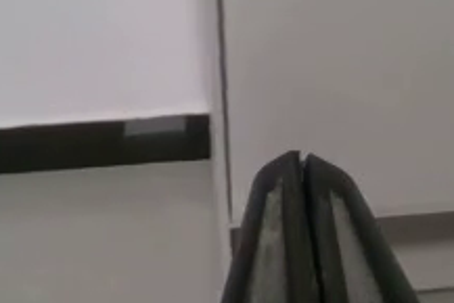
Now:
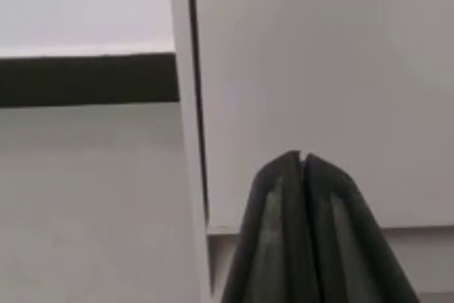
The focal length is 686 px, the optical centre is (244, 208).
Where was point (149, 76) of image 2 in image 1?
[180, 137]
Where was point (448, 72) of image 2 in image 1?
[405, 69]
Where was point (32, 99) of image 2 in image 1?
[73, 159]
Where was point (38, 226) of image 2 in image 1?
[82, 257]
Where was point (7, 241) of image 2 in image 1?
[56, 269]
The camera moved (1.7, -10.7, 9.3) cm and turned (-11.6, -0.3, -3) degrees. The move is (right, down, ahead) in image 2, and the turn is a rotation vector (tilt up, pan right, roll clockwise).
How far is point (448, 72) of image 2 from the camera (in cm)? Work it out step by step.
Match in image 1: (405, 69)
Lens distortion: small
With the camera's turn undone = (405, 69) rotated by (11.6, 0.3, 3) degrees = (431, -75)
Disparity in y = -75 - 72 = -147 px
Pixels from centre = -75 - 208 = -283 px
Depth = (focal length * move down - pixels from centre * move ahead) / disparity = (686 * (-10.7) - (-283) * 9.3) / (-147) = (-7340.2 - (-2631.9)) / (-147) = -4708.3 / (-147) = 32.0 cm
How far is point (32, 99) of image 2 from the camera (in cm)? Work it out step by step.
Match in image 1: (73, 159)
Lens distortion: small
With the camera's turn undone = (73, 159) rotated by (11.6, 0.3, 3) degrees = (77, 6)
Disparity in y = 6 - 99 = -93 px
Pixels from centre = 6 - 208 = -202 px
Depth = (focal length * move down - pixels from centre * move ahead) / disparity = (686 * (-10.7) - (-202) * 9.3) / (-93) = (-7340.2 - (-1878.6)) / (-93) = -5461.6 / (-93) = 58.7 cm
